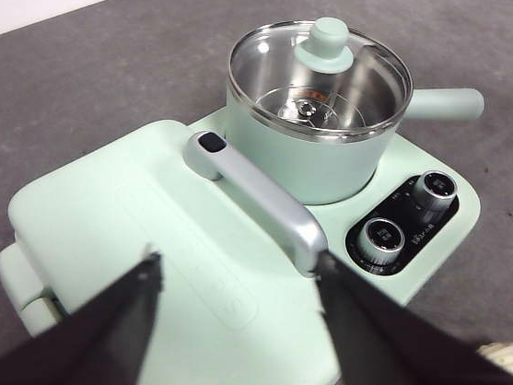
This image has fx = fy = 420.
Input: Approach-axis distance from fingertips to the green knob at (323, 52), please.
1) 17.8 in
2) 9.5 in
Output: 2
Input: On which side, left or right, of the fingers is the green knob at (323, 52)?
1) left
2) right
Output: 2
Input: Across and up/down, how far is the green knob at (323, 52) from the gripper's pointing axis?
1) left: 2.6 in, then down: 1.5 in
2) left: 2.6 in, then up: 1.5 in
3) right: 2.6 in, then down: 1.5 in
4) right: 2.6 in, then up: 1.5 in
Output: 4
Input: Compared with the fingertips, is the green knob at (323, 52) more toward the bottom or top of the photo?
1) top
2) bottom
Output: 1
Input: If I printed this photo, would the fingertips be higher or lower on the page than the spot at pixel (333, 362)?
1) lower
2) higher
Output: 2
